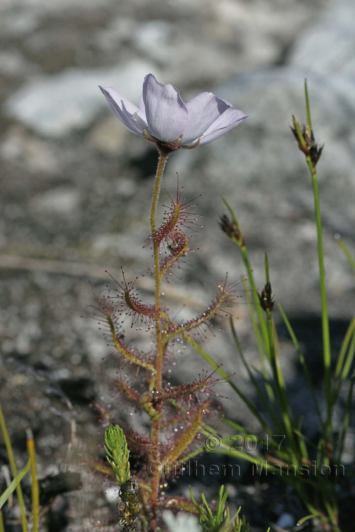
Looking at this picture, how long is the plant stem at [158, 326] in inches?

5.2

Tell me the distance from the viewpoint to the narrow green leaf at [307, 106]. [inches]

12.0

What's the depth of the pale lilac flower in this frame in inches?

9.8

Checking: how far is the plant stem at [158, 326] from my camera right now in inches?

10.8

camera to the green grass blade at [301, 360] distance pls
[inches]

13.0

